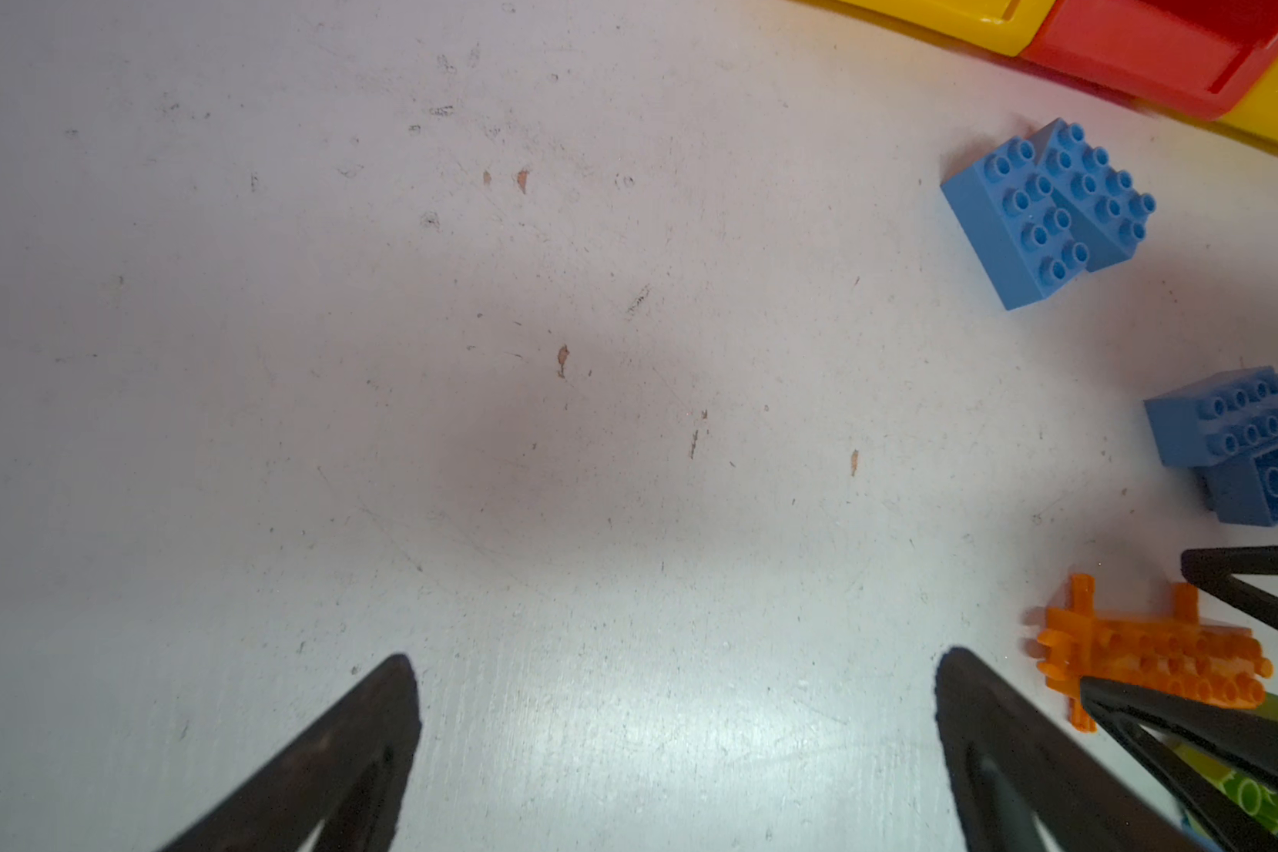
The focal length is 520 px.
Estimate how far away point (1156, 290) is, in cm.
26.8
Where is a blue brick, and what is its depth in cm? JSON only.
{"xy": [1221, 415], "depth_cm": 23.9}
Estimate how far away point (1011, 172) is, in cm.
22.1
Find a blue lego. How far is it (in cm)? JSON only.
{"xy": [1098, 194], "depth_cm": 23.9}
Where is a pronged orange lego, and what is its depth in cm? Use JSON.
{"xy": [1190, 659], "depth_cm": 22.1}
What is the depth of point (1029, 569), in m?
0.227
